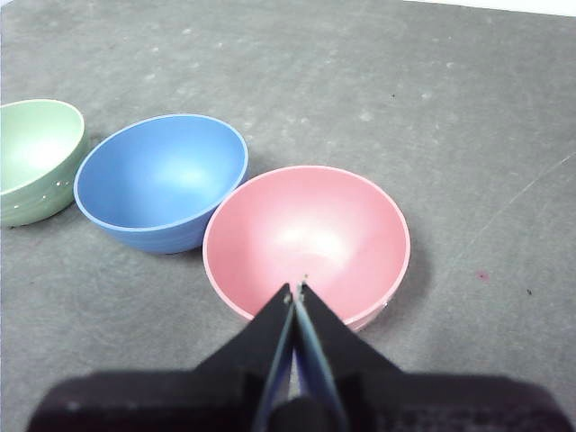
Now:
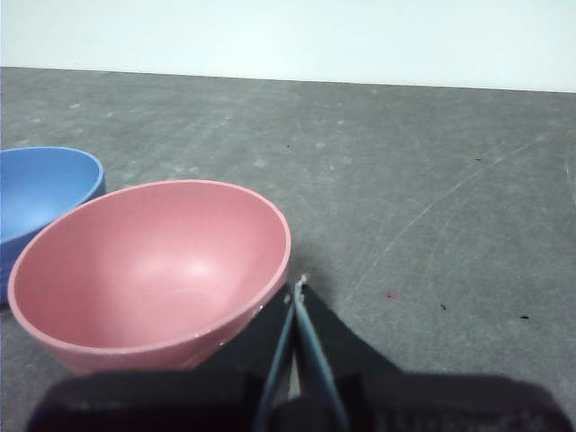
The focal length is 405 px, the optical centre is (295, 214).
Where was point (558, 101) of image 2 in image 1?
out of view
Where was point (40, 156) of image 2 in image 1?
[189, 122]
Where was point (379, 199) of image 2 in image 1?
[482, 170]
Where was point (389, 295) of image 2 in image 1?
[481, 275]
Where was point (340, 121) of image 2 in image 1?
[449, 64]
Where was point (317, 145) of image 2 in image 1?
[423, 95]
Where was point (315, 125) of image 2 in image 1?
[422, 68]
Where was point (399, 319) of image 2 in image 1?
[488, 299]
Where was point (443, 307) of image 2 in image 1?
[529, 292]
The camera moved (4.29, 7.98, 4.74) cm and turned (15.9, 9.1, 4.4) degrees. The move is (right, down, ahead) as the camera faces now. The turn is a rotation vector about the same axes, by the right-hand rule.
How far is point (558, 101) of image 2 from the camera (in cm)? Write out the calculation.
Match in image 1: out of view, so can't triangulate
Depth ≈ 64.8 cm
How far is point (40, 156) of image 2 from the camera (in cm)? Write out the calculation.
Match in image 1: (189, 122)
Lens distortion: small
Corrected for the turn = (189, 122) rotated by (-15.9, -9.1, -4.4) degrees = (117, 245)
Shift in y = 245 - 156 = 89 px
Pixels from centre = 245 - 214 = 31 px
Depth = (focal length × move down - pixels from centre × move ahead) / shift = (405 × 7.98 - 31 × 4.74) / 89 = (3231.9 - 146.94) / 89 = 3084.96 / 89 = 34.7 cm
